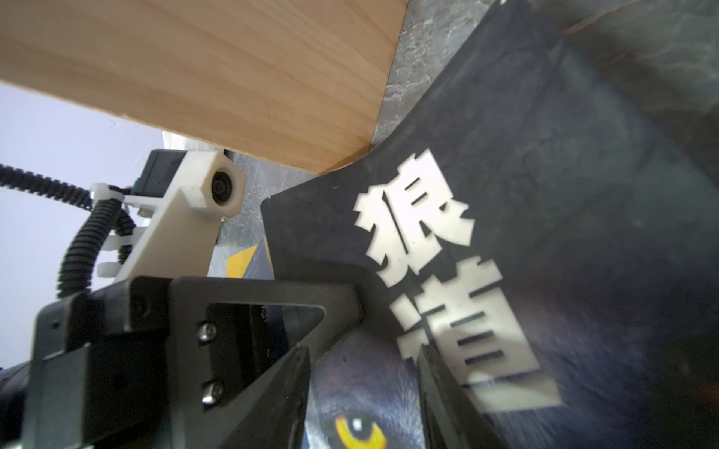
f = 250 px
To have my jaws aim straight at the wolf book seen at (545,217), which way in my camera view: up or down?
up

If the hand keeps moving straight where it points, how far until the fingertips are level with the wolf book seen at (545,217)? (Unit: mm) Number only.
15

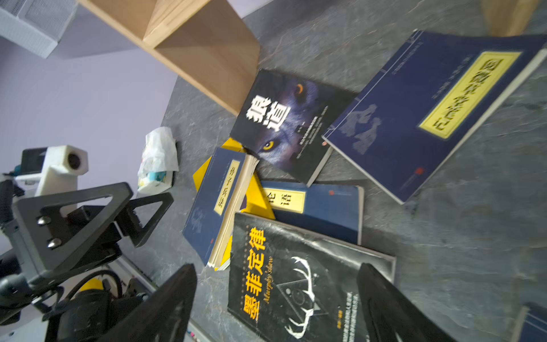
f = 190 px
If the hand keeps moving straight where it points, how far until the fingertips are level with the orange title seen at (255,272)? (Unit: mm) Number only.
118

